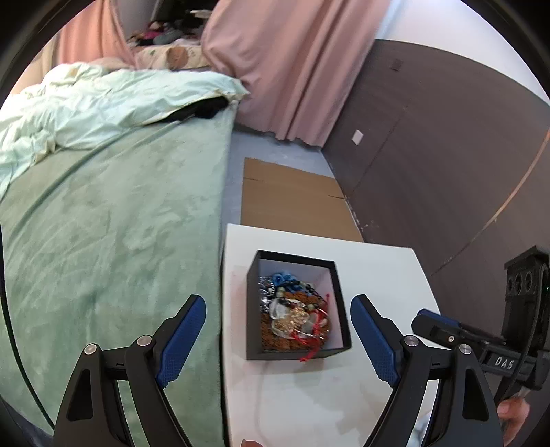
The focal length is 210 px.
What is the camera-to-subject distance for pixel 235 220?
0.942 metres

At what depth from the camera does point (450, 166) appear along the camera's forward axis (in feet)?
2.011

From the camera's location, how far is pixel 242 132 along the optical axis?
5.056 feet

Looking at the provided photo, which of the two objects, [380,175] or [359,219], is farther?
[359,219]

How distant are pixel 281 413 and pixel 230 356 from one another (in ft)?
0.293

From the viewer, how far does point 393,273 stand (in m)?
0.380

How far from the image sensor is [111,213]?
0.260m

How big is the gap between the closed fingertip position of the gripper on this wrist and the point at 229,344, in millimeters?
131

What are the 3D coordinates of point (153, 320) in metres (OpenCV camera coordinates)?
(-0.141, 0.093, 0.201)

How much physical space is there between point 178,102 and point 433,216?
1.021 meters

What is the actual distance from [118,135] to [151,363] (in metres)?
0.574

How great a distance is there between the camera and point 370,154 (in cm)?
112.7

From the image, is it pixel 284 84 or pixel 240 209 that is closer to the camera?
pixel 240 209

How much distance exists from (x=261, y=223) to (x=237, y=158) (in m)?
0.568

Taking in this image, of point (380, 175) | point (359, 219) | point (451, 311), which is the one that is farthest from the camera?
point (359, 219)

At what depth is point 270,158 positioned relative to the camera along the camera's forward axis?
1.403m

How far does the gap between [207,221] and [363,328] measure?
0.286 meters

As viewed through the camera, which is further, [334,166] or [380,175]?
[334,166]

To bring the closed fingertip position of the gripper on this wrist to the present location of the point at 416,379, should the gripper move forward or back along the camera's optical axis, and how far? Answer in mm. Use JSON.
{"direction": "back", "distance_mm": 82}

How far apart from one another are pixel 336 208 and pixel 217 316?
113.5 cm

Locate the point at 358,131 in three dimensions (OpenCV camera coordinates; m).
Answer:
(0.558, -0.737, 1.242)

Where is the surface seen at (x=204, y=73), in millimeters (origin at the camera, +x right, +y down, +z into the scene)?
(-267, -616, 573)

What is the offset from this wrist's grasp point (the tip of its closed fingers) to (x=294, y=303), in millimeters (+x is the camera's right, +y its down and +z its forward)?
(20, 39, 104)

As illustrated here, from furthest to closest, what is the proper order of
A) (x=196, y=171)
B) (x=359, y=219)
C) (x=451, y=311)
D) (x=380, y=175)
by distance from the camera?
(x=359, y=219) → (x=380, y=175) → (x=451, y=311) → (x=196, y=171)

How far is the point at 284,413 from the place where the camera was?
0.178 meters

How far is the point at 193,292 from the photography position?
24.4cm

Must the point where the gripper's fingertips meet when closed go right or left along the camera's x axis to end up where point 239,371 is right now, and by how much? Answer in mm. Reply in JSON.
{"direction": "left", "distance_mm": 41}
